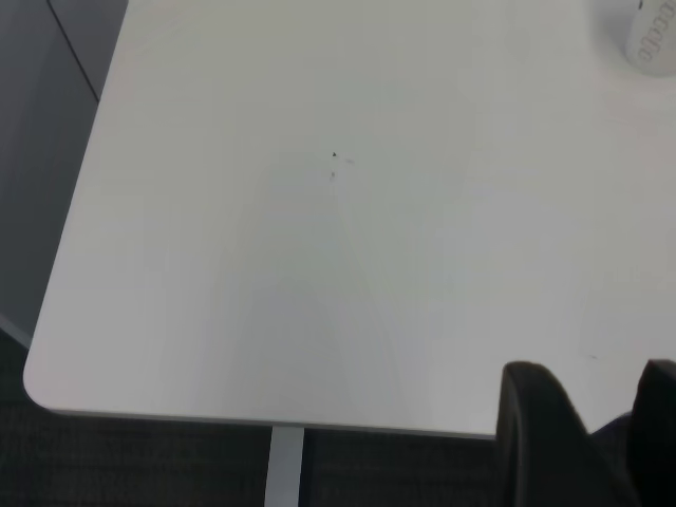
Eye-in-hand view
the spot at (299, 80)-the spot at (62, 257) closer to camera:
the spot at (62, 257)
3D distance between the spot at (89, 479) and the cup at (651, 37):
118 cm
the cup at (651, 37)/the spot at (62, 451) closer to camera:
the cup at (651, 37)
